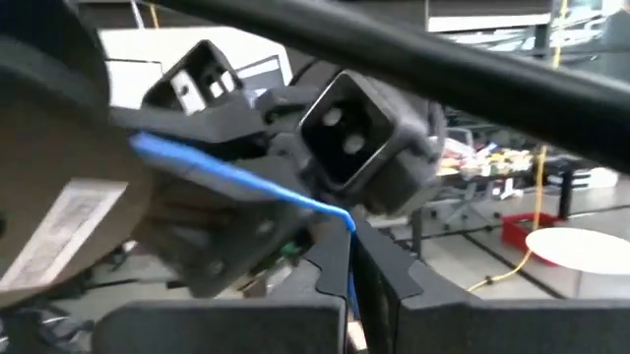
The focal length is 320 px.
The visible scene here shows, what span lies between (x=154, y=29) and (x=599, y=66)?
5266mm

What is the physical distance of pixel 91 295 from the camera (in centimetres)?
241.6

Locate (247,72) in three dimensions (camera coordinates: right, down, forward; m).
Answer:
(-0.257, -0.370, 1.104)

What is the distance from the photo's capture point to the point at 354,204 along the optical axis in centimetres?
14.6

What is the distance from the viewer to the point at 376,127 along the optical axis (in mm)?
138

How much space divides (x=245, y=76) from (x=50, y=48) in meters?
1.141

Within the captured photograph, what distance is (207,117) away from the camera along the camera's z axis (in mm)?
118

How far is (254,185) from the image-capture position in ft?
0.350

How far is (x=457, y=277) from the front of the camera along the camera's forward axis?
93.62 inches

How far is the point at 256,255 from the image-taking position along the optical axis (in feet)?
0.375

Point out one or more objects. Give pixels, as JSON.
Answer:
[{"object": "blue wire", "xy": [237, 176]}]

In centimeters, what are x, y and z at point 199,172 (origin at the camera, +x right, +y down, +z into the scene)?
(-3.8, -0.2, 9.9)

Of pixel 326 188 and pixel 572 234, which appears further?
pixel 572 234

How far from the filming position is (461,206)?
11.055 ft

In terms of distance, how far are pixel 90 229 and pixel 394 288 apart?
0.077 meters

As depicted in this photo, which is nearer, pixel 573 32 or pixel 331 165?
pixel 331 165

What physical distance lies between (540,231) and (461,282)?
90.8 cm

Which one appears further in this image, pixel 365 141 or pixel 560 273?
pixel 560 273
